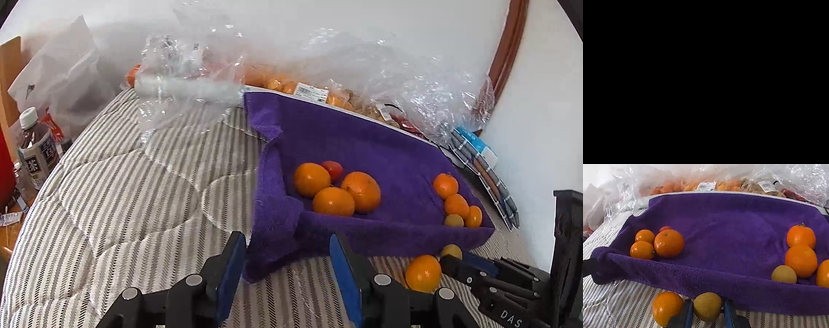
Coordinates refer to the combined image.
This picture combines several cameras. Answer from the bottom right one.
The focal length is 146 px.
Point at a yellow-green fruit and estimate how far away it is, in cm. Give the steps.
Pixel: (708, 305)
Edge pixels: (708, 292), (708, 322)
Span in pixels = 322 - 292 = 30 px
Real span ≈ 2.4 cm
Depth = focal length · real span / span in pixels = 146 · 2.4 / 30 = 11.7 cm
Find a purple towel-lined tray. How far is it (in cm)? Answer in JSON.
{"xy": [729, 276], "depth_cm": 12.3}
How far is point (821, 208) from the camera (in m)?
0.230
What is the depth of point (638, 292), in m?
0.167
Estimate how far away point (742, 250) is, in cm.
18.9
